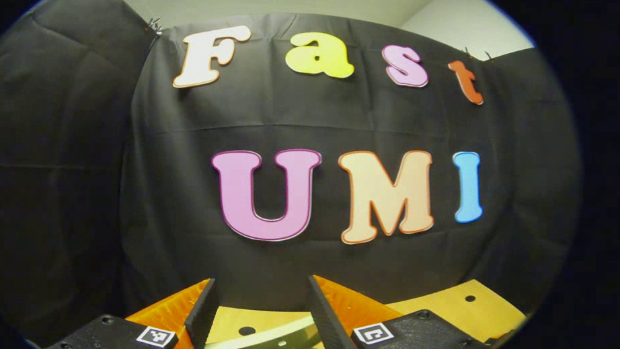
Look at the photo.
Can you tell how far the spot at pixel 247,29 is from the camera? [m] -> 0.60 metres
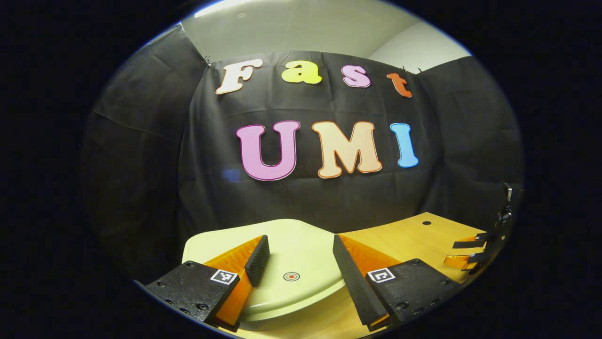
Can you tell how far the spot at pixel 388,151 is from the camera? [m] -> 0.68 metres
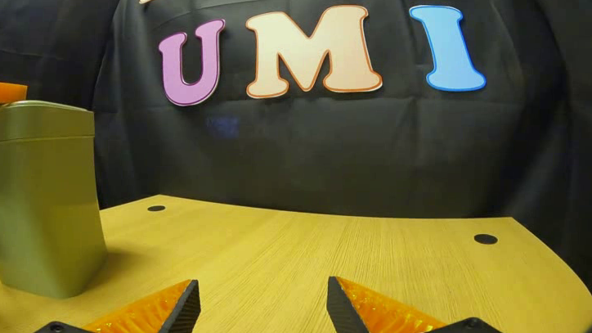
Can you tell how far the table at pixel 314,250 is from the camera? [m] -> 0.46 metres
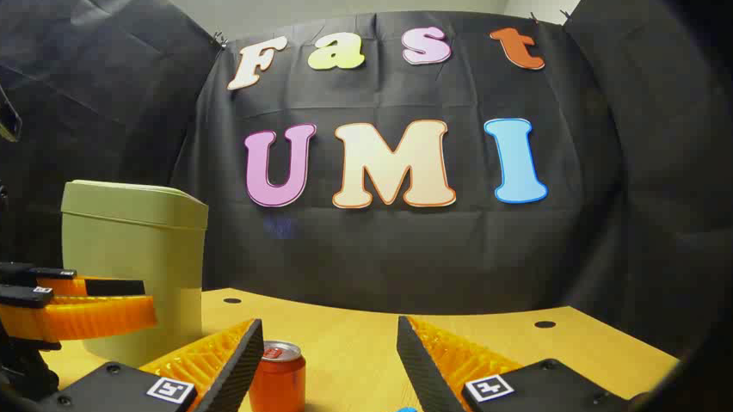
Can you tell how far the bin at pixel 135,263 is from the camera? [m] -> 0.22 metres
